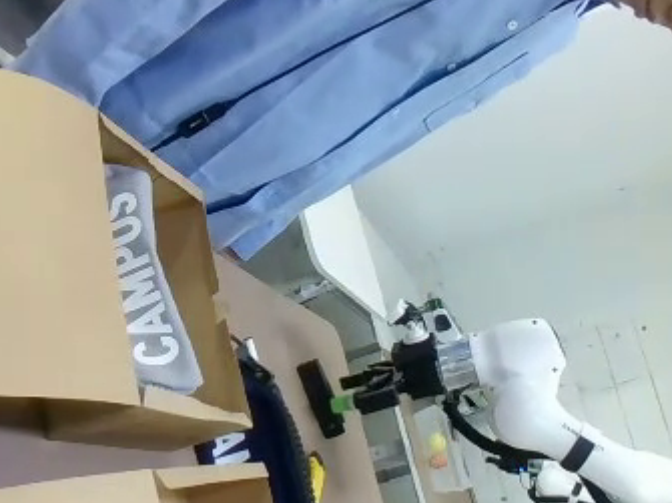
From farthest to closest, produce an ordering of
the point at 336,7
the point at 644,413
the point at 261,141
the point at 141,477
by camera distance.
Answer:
the point at 644,413, the point at 261,141, the point at 336,7, the point at 141,477

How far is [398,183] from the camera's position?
10.702 feet

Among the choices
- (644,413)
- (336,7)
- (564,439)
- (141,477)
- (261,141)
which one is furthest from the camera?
(644,413)

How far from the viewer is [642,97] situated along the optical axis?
2.974 m

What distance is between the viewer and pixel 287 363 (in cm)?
101.0

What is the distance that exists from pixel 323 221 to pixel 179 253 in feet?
3.069

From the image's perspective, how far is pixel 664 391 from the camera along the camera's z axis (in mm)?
3275

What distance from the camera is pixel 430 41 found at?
2.323ft

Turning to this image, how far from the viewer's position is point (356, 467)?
1.140 m

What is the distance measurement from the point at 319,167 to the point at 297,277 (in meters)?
0.809

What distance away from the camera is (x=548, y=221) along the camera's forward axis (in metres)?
3.743

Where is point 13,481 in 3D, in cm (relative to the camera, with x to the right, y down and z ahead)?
(-21.3, 14.5, 42.6)

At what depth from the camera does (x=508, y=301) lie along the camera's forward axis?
12.012ft

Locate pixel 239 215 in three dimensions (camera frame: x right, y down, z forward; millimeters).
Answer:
(-114, -44, 861)

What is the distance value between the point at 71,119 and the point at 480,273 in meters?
3.394

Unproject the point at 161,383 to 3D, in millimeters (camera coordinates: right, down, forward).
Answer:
(-125, 92, 502)

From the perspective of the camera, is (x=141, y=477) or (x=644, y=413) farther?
(x=644, y=413)

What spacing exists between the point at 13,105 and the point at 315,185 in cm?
44.4

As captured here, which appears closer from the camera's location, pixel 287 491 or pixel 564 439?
pixel 287 491

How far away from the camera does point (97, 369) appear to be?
43.0 cm

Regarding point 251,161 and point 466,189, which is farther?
point 466,189

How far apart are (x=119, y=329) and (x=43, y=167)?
0.119m

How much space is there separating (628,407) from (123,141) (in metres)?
3.275
